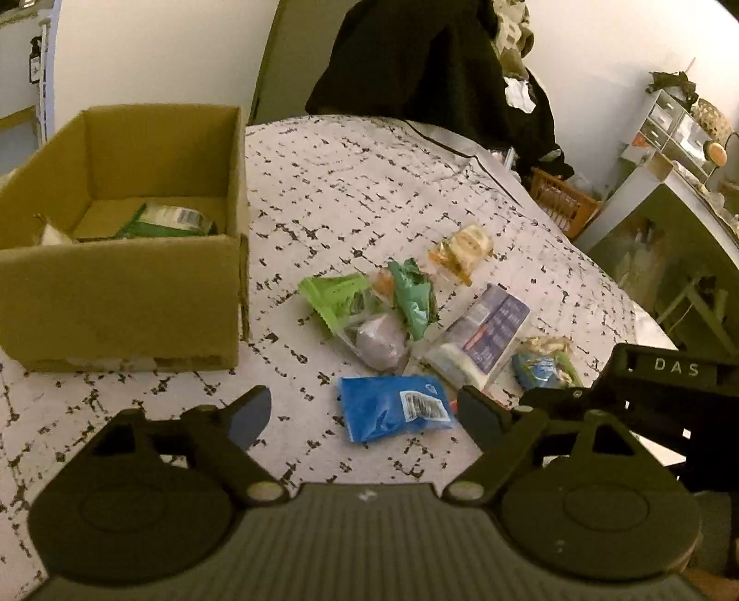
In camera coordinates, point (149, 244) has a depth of 4.1 inches.
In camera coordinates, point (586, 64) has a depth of 23.4 inches.
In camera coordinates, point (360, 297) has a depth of 8.8 inches.
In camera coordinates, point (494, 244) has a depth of 14.4 inches.
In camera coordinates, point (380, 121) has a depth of 21.1 inches.
